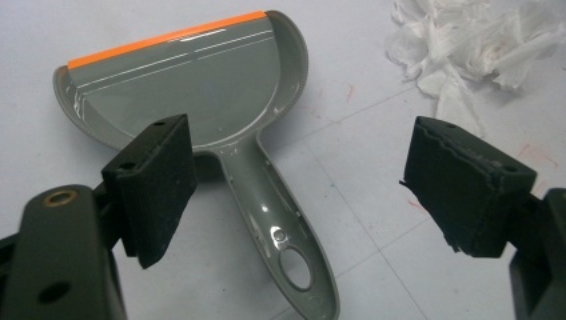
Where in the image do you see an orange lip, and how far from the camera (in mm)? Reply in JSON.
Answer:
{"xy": [180, 38], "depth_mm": 248}

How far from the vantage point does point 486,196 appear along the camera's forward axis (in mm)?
73

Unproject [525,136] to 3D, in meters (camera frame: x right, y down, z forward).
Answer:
(0.188, -0.018, 0.223)

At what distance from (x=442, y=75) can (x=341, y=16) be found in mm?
110

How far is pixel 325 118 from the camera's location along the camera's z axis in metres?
0.221

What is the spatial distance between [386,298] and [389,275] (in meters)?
0.013

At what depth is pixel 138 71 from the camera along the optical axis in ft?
0.753

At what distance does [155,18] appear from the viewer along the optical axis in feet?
0.859

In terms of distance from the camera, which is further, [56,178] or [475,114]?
[475,114]

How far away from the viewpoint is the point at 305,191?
0.627ft

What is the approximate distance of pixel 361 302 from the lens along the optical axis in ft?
0.528

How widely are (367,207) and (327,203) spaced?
0.026m

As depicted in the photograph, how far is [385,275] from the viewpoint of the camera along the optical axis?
168 mm

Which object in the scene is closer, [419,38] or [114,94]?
[114,94]

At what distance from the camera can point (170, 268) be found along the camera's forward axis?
0.536 feet

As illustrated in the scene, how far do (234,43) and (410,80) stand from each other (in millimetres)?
155

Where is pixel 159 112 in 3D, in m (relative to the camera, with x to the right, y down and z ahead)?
(-0.091, -0.035, 0.213)
